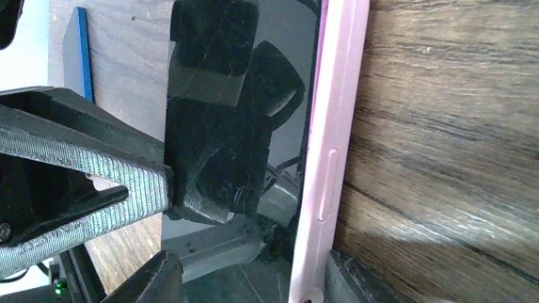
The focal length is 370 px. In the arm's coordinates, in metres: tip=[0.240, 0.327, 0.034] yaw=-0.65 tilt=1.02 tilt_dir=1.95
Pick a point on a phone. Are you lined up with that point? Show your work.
Phone: pixel (266, 32)
Where the gripper would land, going straight down: (268, 270)
Error right in the image: about 0.003 m
Error up in the image: about 0.062 m
Image right, in the arm's axes = (cos(yaw), sin(yaw)) = (cos(-0.65), sin(-0.65)) = (0.796, -0.605)
Image up, in the arm's axes = (-sin(yaw), cos(yaw)) = (0.605, 0.796)
Move = error right * image right + error up * image up = 0.003 * (0.796, -0.605) + 0.062 * (0.605, 0.796) = (0.040, 0.048) m
New position = tip + move = (0.240, 0.327) + (0.040, 0.048) = (0.280, 0.375) m
Length of the move = sqrt(0.040^2 + 0.048^2) = 0.062 m
Lined up (within 0.02 m)? 0.062 >= 0.02, so no
